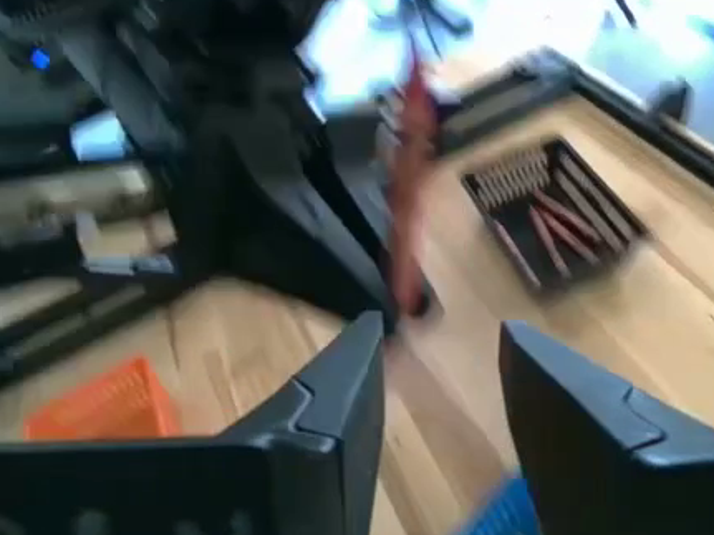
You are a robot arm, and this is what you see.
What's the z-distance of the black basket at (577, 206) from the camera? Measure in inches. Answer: 20.8 inches
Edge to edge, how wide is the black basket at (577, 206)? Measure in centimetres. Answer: 10.9 centimetres
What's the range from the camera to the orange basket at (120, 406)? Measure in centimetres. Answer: 47.9 centimetres
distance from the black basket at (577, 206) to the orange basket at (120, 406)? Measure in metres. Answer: 0.465 metres
